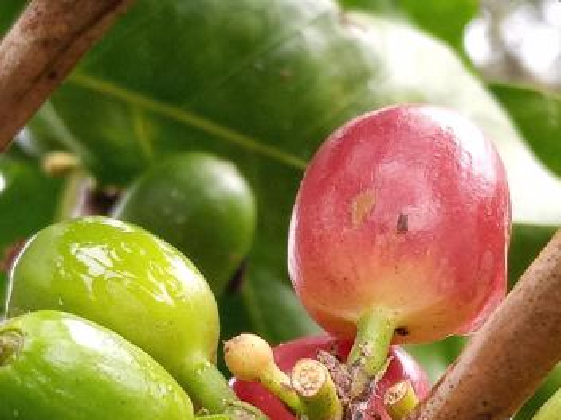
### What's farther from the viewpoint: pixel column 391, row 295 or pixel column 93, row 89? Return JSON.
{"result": "pixel column 93, row 89"}

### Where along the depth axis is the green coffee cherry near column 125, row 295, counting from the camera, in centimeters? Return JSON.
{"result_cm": 11.6}

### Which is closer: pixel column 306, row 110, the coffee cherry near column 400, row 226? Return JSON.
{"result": "coffee cherry near column 400, row 226"}

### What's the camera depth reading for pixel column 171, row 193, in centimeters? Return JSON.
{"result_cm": 16.2}

